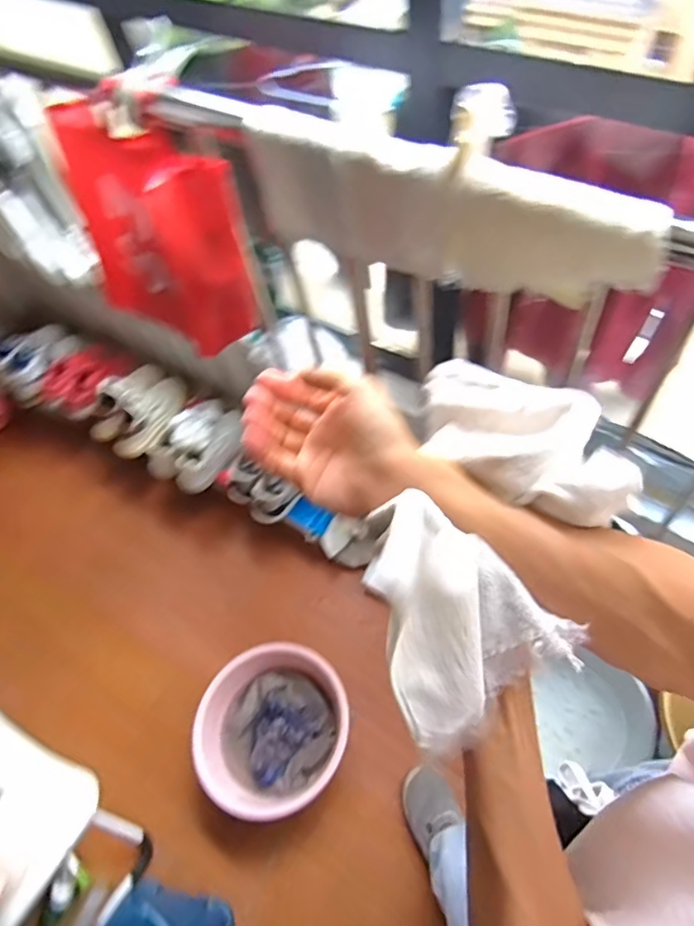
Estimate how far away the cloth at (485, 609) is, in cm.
32.2
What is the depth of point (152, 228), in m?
1.005
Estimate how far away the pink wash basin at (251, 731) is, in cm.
131.9
